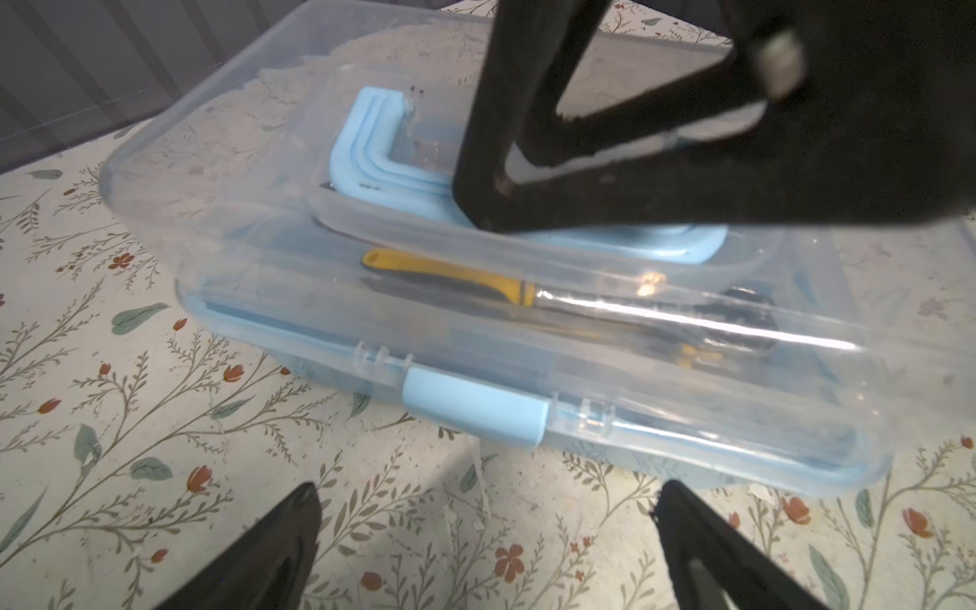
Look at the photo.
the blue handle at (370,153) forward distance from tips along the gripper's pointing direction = 5.5 cm
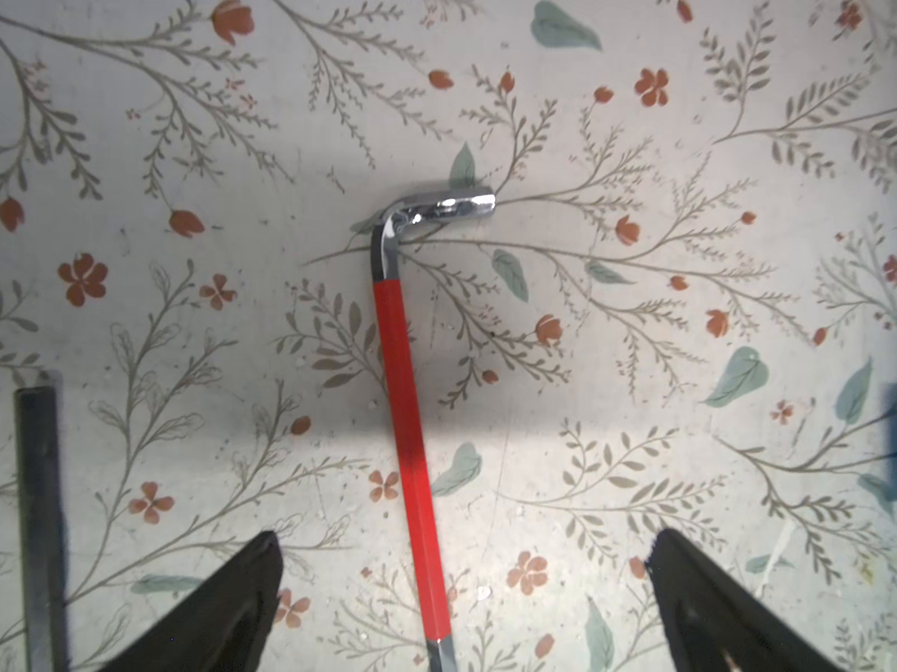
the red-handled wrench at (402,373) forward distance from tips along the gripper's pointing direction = 5.9 cm
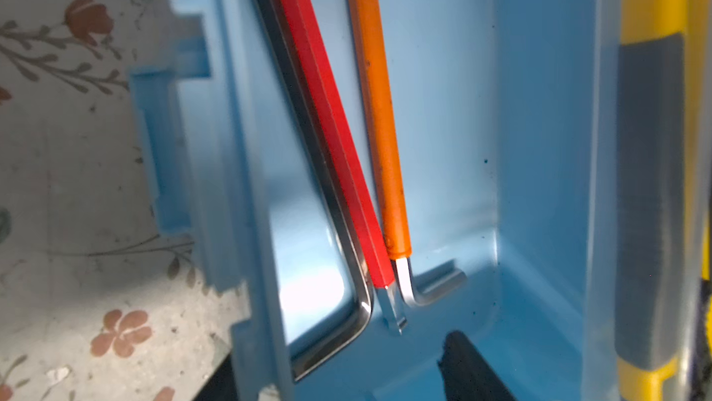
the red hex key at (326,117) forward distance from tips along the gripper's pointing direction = 6.3 cm
